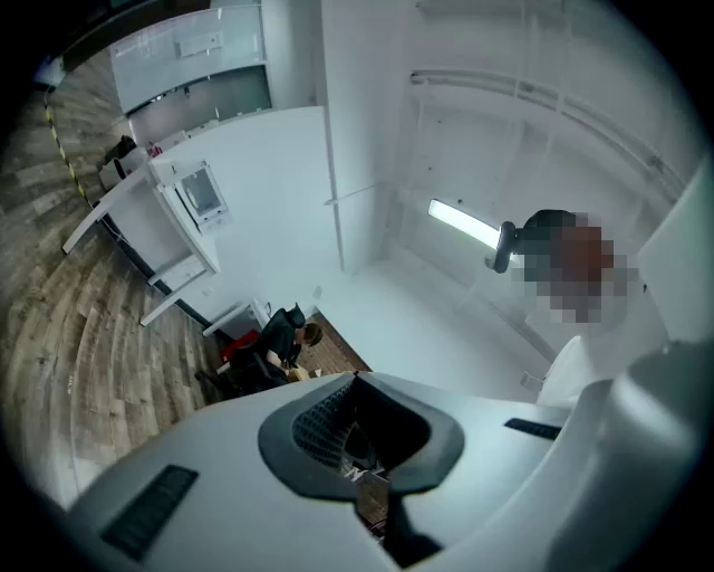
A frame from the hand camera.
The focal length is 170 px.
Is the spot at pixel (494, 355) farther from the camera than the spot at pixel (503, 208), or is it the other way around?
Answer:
the spot at pixel (494, 355)
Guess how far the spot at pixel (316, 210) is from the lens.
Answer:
199 centimeters
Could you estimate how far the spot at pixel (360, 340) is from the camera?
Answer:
255 centimeters
